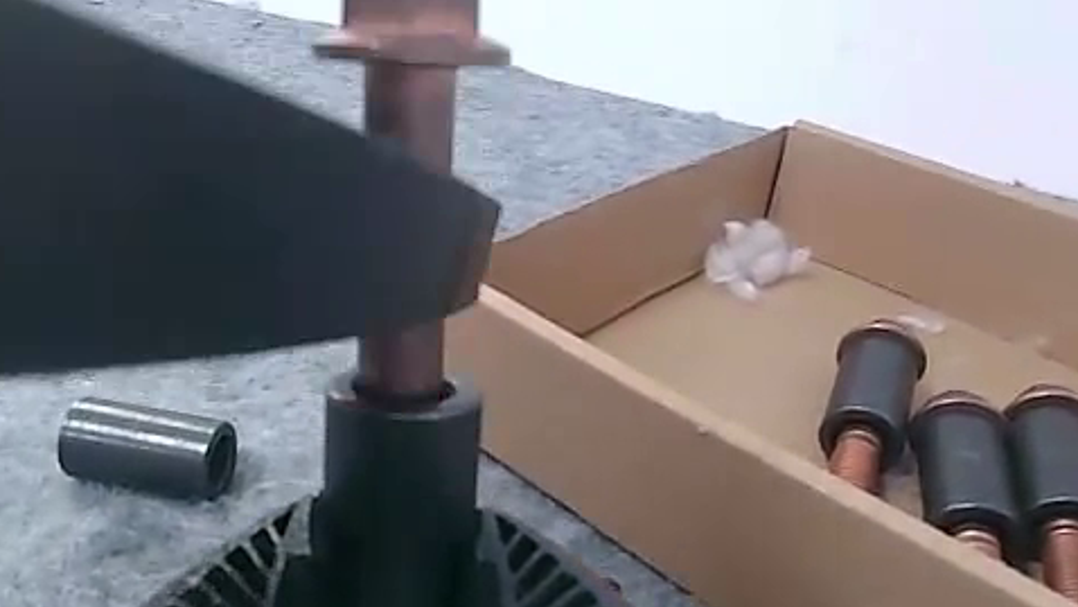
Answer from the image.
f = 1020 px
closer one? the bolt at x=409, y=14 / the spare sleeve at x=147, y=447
The bolt
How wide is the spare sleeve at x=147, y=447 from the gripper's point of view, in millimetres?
17 mm
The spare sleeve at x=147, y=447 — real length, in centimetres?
4 cm
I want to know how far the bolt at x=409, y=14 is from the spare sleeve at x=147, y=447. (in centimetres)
14 cm
